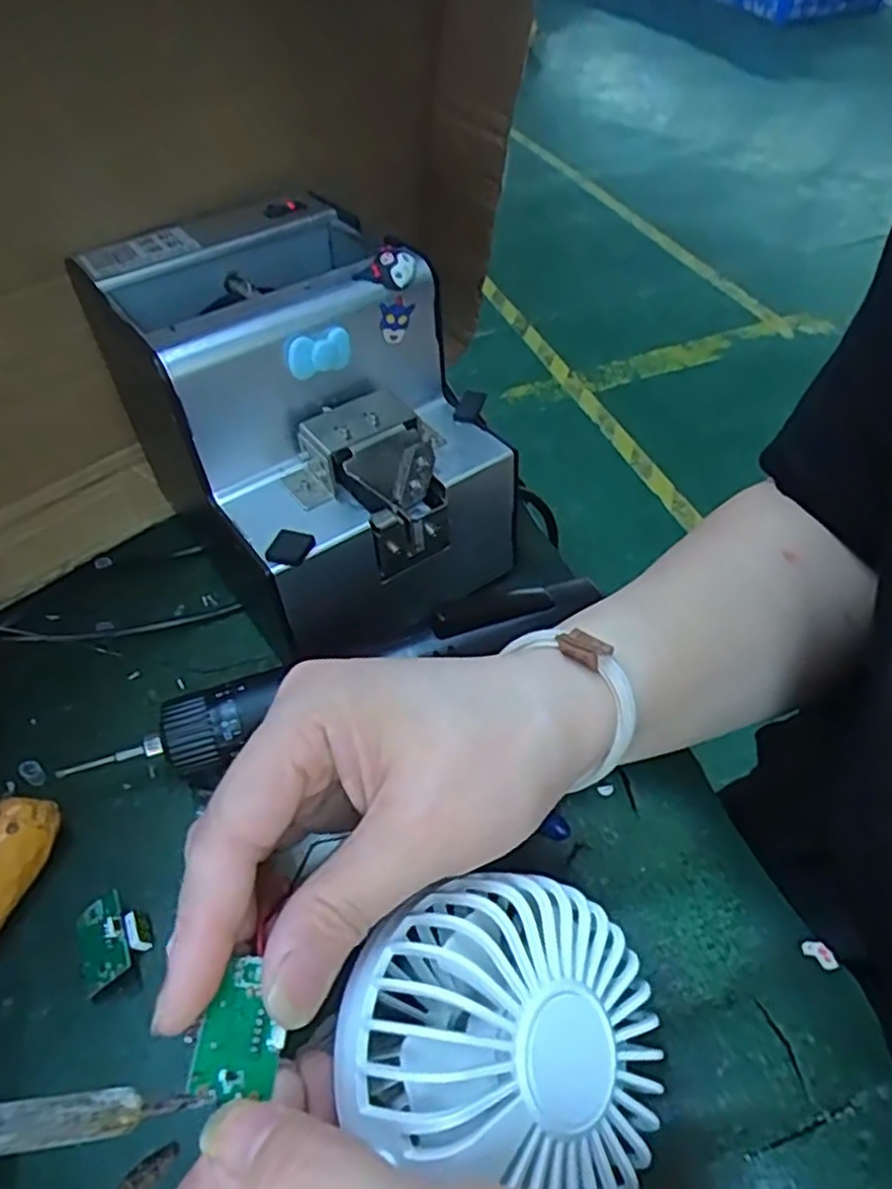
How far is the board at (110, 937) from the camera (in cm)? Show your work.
Edge pixels: (83, 978), (148, 917)
Physical size ~ 3.2 cm
Apparent size = sqrt((148 - 83)**2 + (978 - 917)**2) = 89 px
Focal length ~ 740 px
Distance = focal length * physical size / apparent size = 740 * 3.2 / 89 = 26.6 cm
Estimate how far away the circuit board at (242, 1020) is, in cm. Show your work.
Edge pixels: (256, 955), (218, 1104)
Physical size ~ 3.8 cm
Apparent size = sqrt((256 - 218)**2 + (1104 - 955)**2) = 154 px
Distance = focal length * physical size / apparent size = 740 * 3.8 / 154 = 18.3 cm
